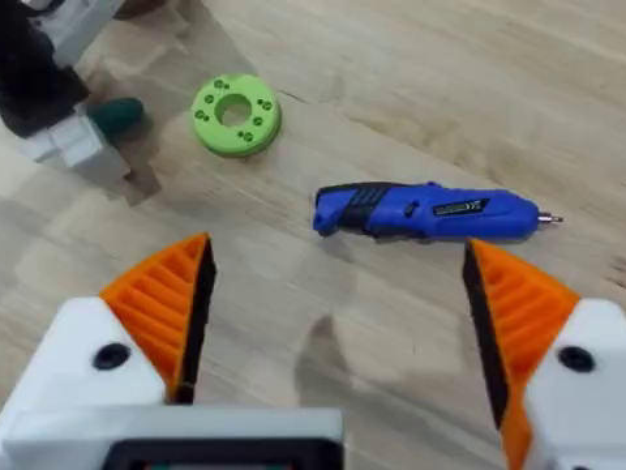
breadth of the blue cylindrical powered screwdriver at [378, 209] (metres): 0.049
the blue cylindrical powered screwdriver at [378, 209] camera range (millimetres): 431
